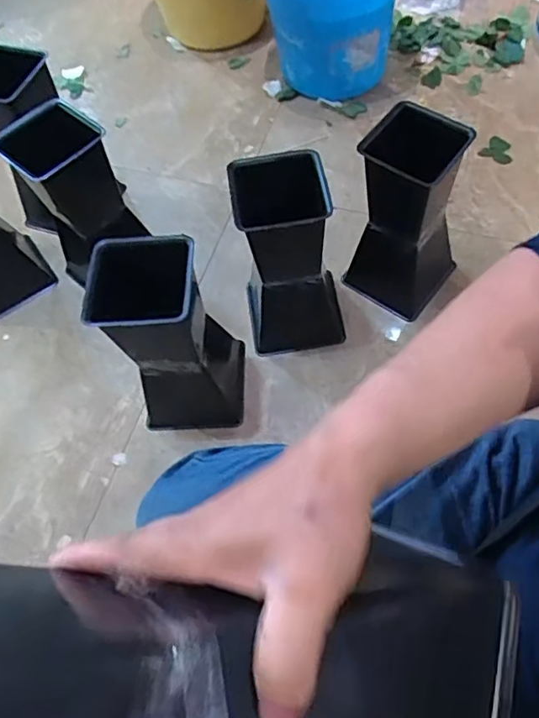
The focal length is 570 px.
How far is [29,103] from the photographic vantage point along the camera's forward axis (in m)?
0.836

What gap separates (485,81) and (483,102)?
0.069 meters

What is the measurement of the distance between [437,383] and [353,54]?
988 mm

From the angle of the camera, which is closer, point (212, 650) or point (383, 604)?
point (212, 650)

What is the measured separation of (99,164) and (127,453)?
42.0 centimetres

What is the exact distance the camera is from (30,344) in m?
0.988

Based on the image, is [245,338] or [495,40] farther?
[495,40]

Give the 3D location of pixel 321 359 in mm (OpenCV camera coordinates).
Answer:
(85, -1, 912)

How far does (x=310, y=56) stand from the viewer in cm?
108.8

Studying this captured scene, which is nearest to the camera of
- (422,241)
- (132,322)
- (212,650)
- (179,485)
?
(212,650)

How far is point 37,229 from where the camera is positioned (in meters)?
1.085

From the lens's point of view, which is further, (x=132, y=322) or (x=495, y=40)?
(x=495, y=40)

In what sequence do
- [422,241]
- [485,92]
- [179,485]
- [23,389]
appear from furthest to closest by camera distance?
[485,92] > [23,389] > [422,241] > [179,485]

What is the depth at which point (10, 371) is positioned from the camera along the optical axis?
968 millimetres

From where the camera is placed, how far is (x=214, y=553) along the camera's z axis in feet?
0.821

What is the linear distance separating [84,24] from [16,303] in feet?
2.535

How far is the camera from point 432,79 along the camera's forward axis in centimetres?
117.8

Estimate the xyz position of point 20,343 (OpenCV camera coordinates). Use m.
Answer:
(-0.412, -0.029, 0.987)

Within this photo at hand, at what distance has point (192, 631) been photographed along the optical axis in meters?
0.233

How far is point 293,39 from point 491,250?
1.823ft

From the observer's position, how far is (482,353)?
0.929 feet

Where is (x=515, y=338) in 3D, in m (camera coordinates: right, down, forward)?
(0.127, -0.011, 0.287)

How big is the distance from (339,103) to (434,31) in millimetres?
303
